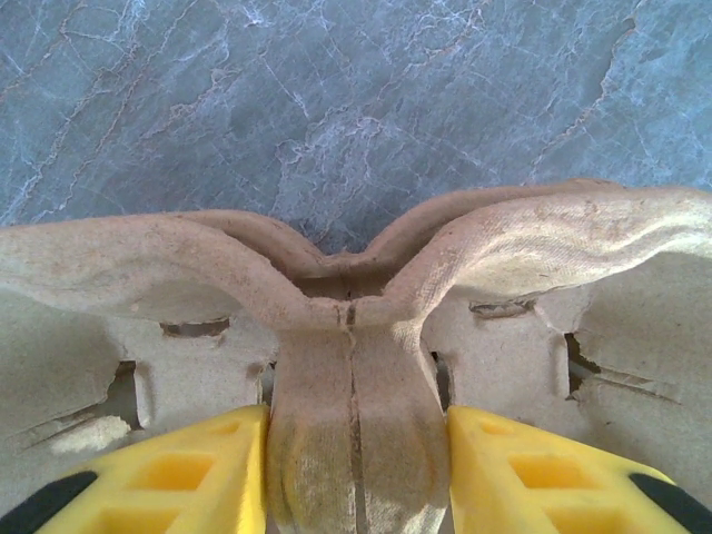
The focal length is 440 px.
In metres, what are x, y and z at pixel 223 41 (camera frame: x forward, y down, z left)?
(0.185, -0.095, 0.059)

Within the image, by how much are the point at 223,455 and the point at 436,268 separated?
48mm

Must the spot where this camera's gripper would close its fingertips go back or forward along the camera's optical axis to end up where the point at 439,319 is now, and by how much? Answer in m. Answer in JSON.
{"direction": "forward", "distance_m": 0.018}

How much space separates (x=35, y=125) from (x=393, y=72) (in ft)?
0.520

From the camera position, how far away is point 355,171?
188mm

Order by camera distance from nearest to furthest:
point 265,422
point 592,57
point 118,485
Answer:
point 118,485, point 265,422, point 592,57

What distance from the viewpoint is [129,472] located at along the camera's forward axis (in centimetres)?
6.5

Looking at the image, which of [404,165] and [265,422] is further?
[404,165]

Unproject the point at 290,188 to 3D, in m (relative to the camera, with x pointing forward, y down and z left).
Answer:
(0.189, -0.032, 0.030)

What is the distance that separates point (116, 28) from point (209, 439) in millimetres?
190

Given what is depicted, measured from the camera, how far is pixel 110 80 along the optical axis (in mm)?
187

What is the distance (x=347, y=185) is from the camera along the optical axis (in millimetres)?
188

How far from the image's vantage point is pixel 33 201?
0.192 meters

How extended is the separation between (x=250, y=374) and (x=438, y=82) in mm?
141

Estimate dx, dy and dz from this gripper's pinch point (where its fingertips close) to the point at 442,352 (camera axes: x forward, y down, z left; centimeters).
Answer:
(2.0, -1.2, -2.1)

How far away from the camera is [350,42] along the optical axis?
184mm

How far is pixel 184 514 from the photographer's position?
5.5 cm

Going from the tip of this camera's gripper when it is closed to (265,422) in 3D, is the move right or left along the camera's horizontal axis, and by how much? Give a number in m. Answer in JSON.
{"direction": "left", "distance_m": 0.019}

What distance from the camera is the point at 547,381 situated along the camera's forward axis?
119 mm

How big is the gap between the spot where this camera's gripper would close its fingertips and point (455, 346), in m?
0.034

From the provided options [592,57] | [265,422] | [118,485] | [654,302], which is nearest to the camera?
[118,485]

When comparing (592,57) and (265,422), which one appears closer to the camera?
(265,422)

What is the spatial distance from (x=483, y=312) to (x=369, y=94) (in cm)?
11.4

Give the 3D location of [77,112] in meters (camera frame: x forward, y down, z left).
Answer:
(0.189, -0.066, 0.124)

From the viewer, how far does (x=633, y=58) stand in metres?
0.182

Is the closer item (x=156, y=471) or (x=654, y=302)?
(x=156, y=471)
